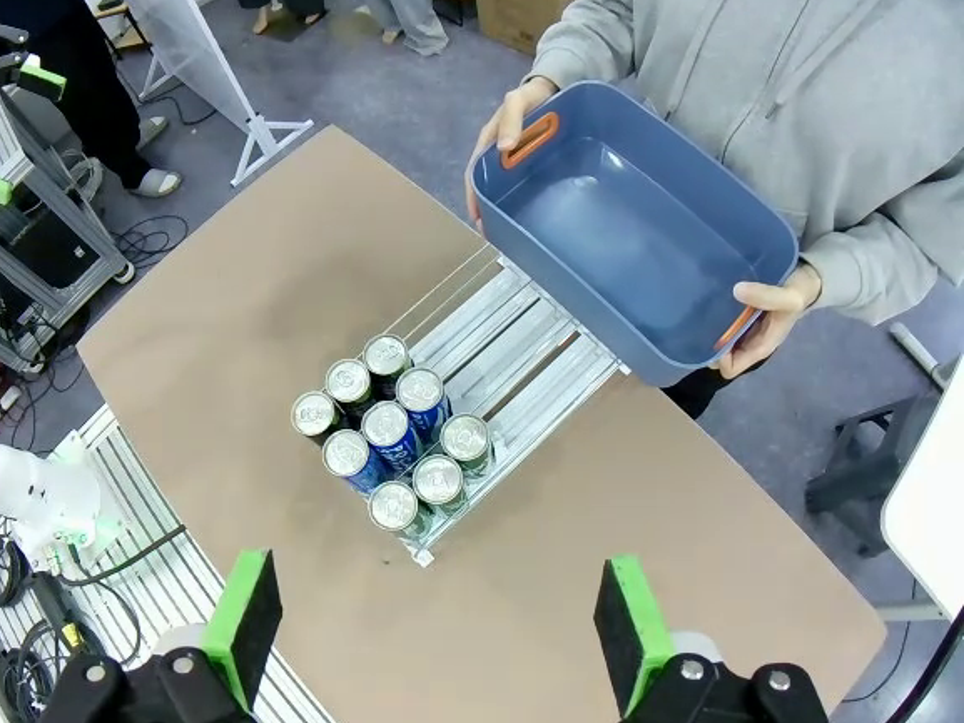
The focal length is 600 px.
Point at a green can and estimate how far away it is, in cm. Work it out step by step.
Position in the image: (465, 436)
Edges: (441, 445), (492, 445)
Size in pixels = 492 - 441 = 51 px
True size ~ 5.2 cm
Depth = focal length * true size / size in pixels = 600 * 5.2 / 51 = 61.2 cm
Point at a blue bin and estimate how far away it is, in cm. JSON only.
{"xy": [605, 206], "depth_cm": 61.9}
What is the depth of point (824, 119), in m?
0.423
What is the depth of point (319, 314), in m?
0.859
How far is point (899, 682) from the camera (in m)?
1.261
